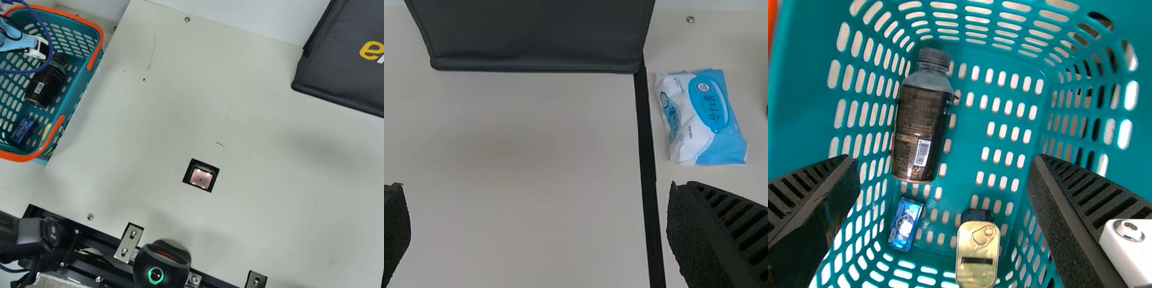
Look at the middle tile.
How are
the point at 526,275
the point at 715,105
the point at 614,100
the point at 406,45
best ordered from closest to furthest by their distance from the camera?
1. the point at 526,275
2. the point at 715,105
3. the point at 614,100
4. the point at 406,45

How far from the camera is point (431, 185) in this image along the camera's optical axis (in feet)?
1.50

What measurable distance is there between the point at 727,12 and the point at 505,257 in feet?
1.67

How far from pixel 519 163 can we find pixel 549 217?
8.1 centimetres

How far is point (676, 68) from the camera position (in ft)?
1.84

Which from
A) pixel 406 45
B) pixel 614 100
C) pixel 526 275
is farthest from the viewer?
pixel 406 45

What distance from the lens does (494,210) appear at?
17.48 inches

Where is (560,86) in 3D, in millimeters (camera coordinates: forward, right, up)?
(537, -22, 80)

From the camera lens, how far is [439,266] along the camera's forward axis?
410 mm

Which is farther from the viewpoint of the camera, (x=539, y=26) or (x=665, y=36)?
(x=665, y=36)

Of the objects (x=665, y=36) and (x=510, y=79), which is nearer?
(x=510, y=79)

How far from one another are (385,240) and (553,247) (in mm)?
344

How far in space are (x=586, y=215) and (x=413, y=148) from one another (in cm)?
23.9

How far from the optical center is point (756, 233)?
0.09m

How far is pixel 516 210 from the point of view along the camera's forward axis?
0.45m

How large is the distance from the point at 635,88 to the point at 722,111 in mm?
128

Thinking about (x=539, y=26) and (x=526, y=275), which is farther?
(x=539, y=26)

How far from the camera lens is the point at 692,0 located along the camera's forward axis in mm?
609

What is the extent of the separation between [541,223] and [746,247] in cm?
37.0

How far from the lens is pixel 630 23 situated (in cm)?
48.1

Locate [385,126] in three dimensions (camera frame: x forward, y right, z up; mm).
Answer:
(495, -253, 23)

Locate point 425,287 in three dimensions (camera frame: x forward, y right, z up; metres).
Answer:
(0.399, -0.165, -0.157)

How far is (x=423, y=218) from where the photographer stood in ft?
1.43
